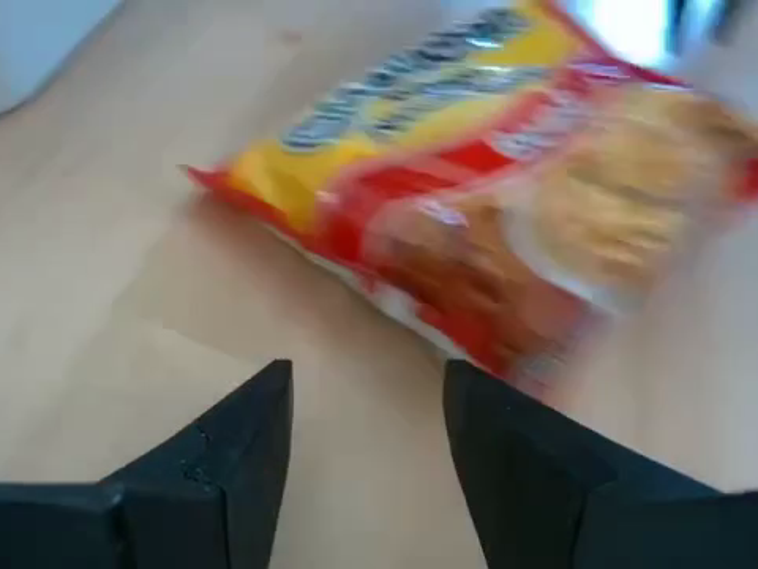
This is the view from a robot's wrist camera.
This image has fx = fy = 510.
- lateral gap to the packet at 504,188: 3.6 centimetres to the right
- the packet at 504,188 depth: 12.8 centimetres
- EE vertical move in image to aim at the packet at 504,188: Up
